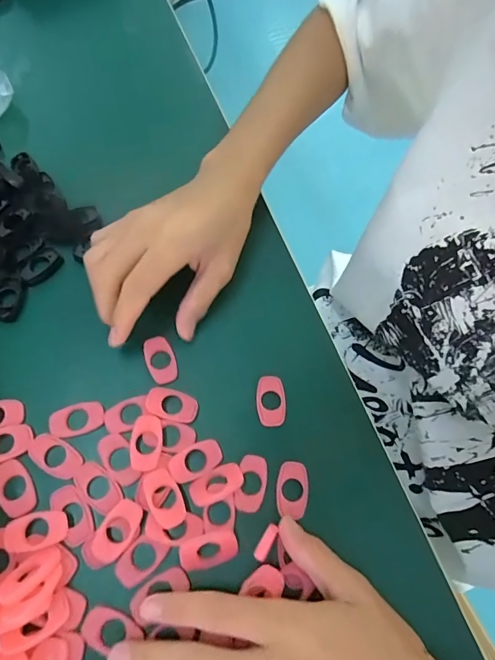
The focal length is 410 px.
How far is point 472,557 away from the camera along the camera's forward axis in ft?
0.995

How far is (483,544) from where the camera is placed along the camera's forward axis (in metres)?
0.303

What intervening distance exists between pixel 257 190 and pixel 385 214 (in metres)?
0.108

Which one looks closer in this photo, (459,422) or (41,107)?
(459,422)

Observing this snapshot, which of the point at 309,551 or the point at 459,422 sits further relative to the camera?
the point at 459,422

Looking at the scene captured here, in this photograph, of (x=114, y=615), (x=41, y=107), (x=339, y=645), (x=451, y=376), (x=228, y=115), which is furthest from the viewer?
(x=228, y=115)

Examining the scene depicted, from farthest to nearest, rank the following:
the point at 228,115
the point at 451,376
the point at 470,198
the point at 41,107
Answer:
the point at 228,115 > the point at 41,107 > the point at 451,376 > the point at 470,198

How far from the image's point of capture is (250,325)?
331 mm

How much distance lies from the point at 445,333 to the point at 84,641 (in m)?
0.307

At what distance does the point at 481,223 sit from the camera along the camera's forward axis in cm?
28.0

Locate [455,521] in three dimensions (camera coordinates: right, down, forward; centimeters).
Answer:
(16.6, 15.2, 32.8)

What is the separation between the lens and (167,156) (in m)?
0.635

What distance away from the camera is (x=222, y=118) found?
0.635 m

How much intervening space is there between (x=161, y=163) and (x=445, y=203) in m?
0.475

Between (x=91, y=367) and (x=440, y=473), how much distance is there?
11.65 inches

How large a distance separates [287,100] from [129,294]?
0.195 meters

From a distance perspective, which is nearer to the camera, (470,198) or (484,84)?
(484,84)

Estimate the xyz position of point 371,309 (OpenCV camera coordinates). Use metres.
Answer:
(0.112, -0.018, 0.370)

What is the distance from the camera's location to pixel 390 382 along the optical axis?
0.412 m

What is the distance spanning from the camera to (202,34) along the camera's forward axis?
505mm

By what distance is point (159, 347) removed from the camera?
0.915 feet

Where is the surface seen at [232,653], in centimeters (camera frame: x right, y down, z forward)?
(-0.7, 15.9, 20.2)

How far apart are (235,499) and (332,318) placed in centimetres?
25.3
